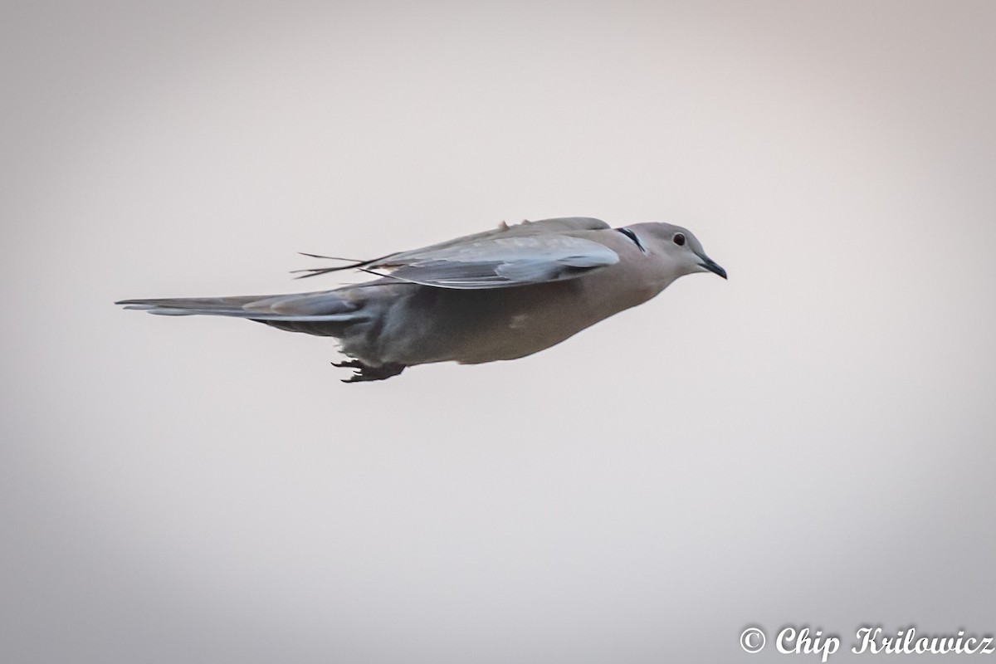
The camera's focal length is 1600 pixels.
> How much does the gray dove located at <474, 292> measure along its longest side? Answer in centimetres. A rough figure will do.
It's 31 centimetres long.
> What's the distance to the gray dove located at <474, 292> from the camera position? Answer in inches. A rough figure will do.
Around 33 inches.
